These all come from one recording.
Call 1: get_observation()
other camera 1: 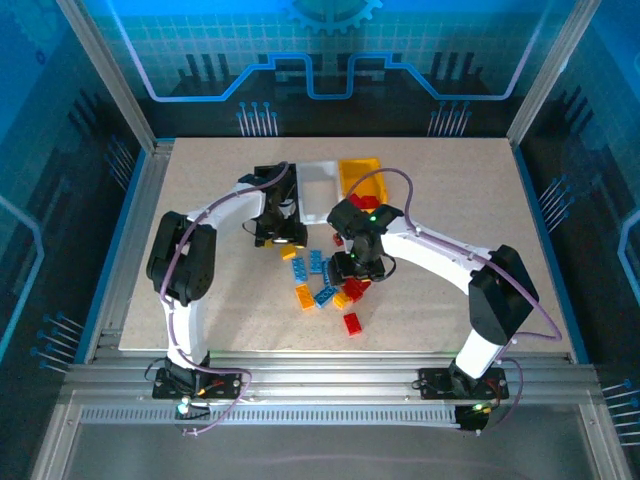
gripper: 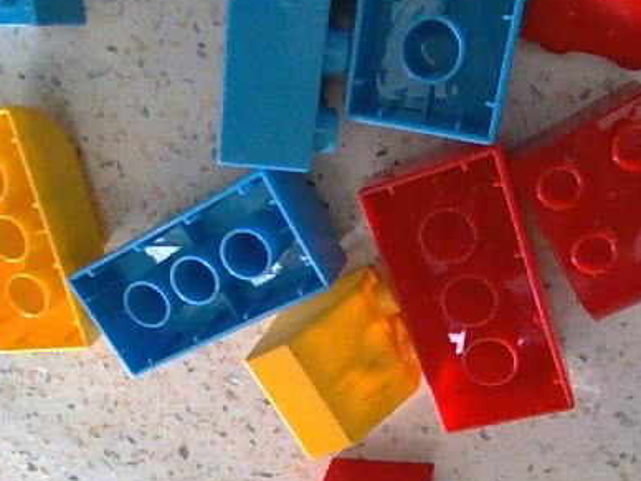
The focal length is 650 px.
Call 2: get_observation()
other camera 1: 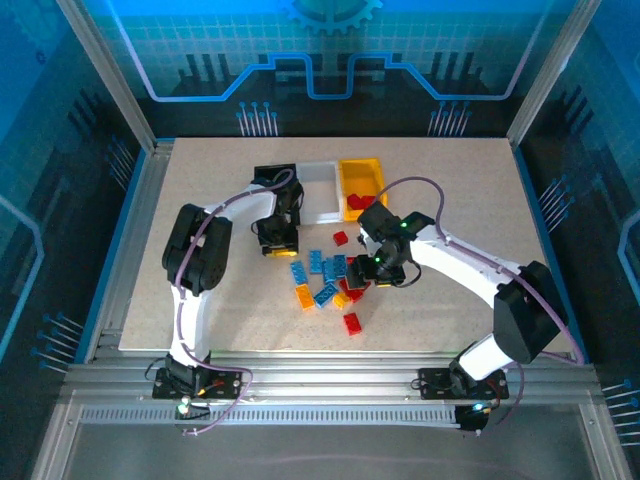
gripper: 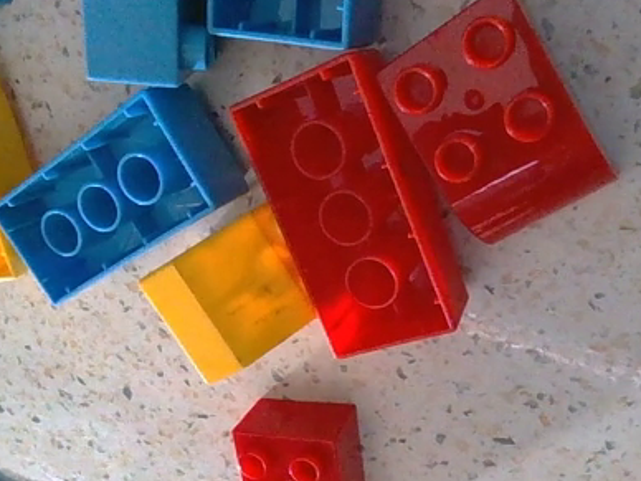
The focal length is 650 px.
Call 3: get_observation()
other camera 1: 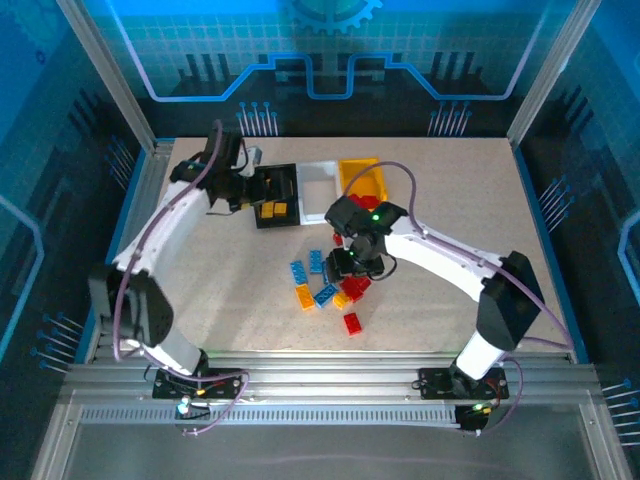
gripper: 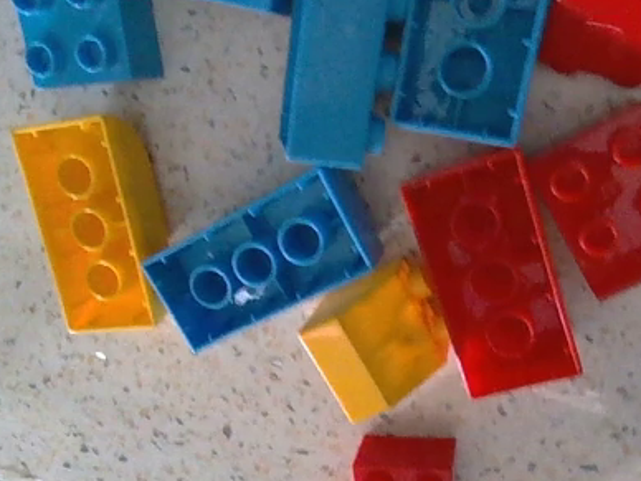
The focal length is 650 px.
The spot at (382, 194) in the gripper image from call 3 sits 193 millimetres from the camera.
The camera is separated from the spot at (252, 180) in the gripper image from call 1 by 148 millimetres.
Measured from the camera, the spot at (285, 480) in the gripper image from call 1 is 202 millimetres away.
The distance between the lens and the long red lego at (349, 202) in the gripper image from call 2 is 144 millimetres.
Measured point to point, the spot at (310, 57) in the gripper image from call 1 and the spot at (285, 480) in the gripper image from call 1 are 134 millimetres apart.
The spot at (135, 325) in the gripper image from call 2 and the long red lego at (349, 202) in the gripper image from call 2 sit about 97 millimetres from each other.
